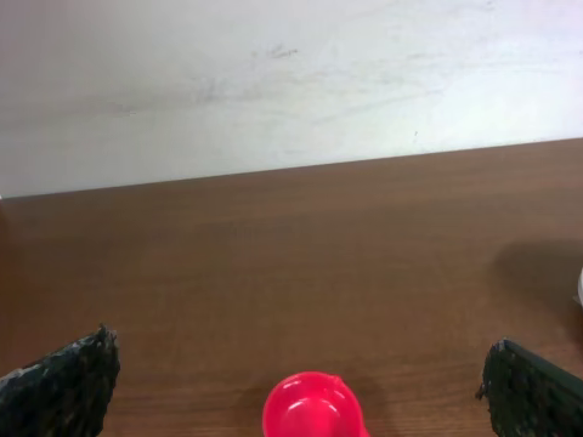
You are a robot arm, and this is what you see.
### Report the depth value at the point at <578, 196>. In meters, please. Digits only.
0.444

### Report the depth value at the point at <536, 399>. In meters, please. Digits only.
0.077

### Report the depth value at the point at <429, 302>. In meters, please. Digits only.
0.334

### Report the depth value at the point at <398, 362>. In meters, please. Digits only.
0.286

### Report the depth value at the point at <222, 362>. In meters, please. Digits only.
0.311

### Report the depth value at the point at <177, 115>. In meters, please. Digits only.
0.594

